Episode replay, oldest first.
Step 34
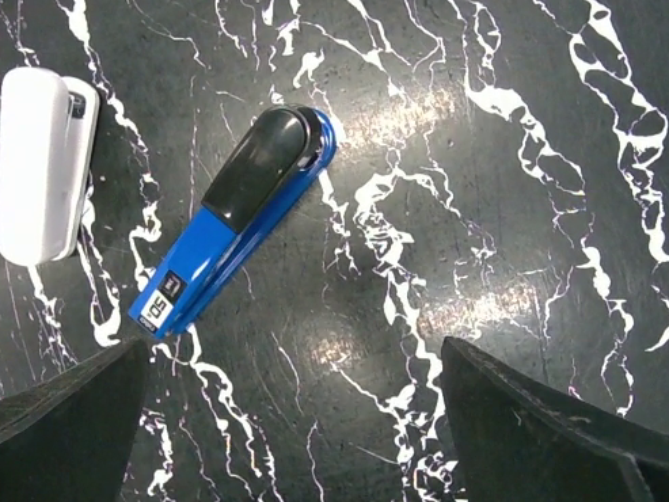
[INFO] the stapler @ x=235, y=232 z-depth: 10.2 inches
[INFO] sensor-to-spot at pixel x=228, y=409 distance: 12.6 inches
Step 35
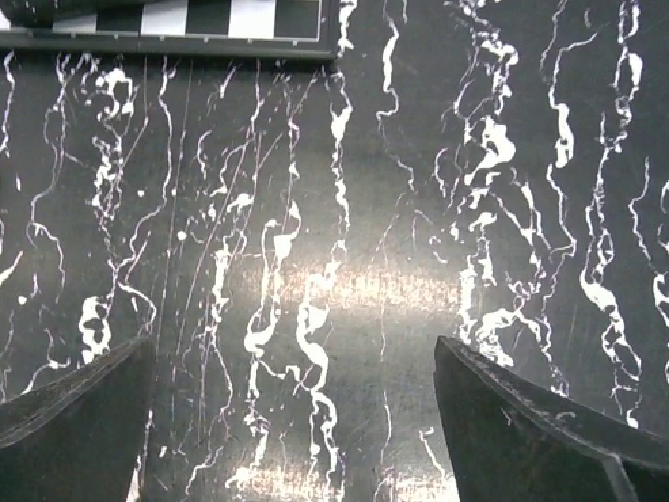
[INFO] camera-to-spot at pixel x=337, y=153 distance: 17.0 inches
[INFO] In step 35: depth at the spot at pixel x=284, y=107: 17.2 inches
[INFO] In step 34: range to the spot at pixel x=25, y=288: 12.6 inches
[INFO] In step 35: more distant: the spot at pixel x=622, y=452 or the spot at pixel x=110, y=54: the spot at pixel x=110, y=54
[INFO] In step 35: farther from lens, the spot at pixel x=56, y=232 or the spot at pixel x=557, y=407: the spot at pixel x=56, y=232
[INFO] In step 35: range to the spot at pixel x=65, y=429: 3.5 inches
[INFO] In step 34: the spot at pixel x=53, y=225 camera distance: 11.2 inches
